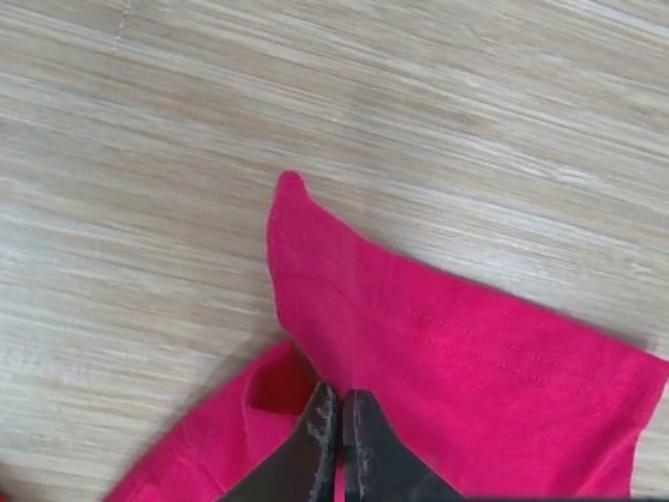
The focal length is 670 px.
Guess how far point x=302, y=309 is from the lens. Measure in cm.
around 19.2 cm
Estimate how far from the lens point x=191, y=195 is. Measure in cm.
around 19.3 cm
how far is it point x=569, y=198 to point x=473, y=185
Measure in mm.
around 31 mm
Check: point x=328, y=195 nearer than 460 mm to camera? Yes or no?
yes
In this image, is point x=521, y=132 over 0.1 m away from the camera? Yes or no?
yes
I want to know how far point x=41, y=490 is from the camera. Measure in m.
around 0.208 m
